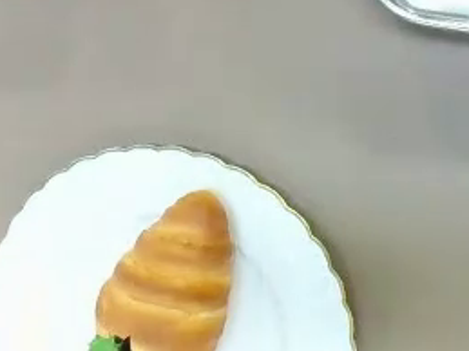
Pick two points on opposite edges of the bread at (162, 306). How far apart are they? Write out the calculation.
True size ≈ 6.4 cm
Edges: (112, 274), (216, 341)
Size in the image = sqrt((216 - 112)^2 + (341 - 274)^2) = 124 px
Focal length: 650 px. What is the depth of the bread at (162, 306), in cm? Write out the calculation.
Depth = focal length * true size / size in the image = 650 * 6.4 / 124 = 33.5 cm
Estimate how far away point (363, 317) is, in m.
0.35
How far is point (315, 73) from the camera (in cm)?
34.5
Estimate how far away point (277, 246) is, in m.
0.34
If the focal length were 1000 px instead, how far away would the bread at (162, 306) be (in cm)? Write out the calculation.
Depth = focal length * true size / size in the image = 1000 * 6.4 / 124 = 51.6 cm
